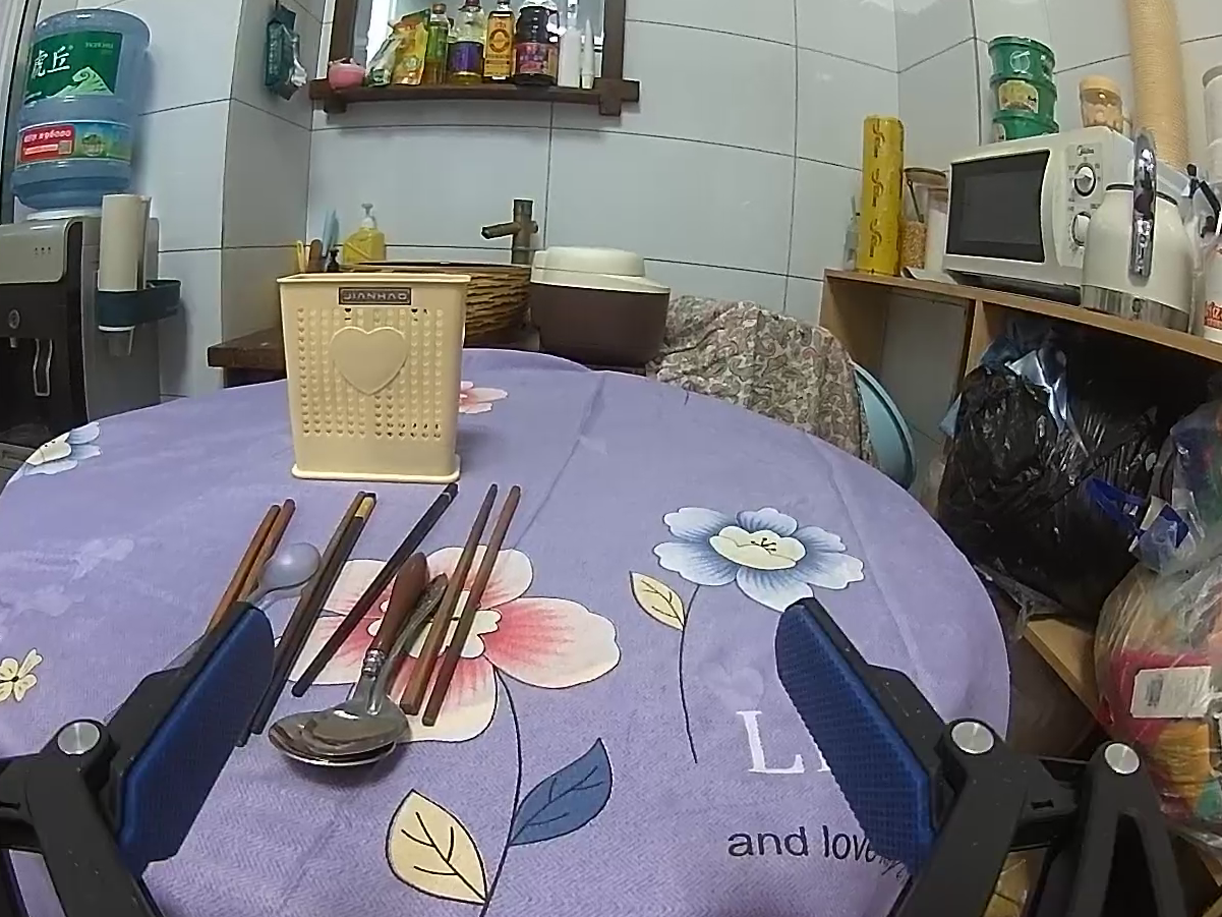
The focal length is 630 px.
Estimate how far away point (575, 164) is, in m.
1.36
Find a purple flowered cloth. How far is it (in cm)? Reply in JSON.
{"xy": [609, 877], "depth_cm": 15.8}
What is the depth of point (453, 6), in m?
1.26
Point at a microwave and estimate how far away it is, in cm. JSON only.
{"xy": [1016, 234], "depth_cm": 75.2}
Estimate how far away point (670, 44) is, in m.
1.26
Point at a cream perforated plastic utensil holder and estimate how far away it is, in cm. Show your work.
Location: (371, 344)
Opposite edges: (288, 374), (459, 378)
Apparent span = √((459 - 288)² + (378 - 374)²) = 171 px
Real span ≈ 13.0 cm
Distance = focal length · real span / apparent span = 630 · 13.0 / 171 = 47.9 cm
